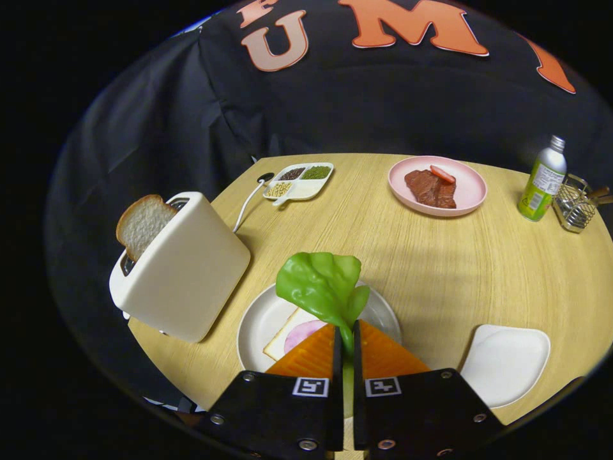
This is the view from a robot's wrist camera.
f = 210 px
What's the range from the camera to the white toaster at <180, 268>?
224 millimetres.
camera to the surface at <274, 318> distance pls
249 millimetres.
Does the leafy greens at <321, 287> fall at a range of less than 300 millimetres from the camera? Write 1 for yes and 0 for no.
1
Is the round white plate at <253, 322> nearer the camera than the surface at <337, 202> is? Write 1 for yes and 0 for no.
1
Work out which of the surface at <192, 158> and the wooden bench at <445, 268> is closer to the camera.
The wooden bench at <445, 268>.
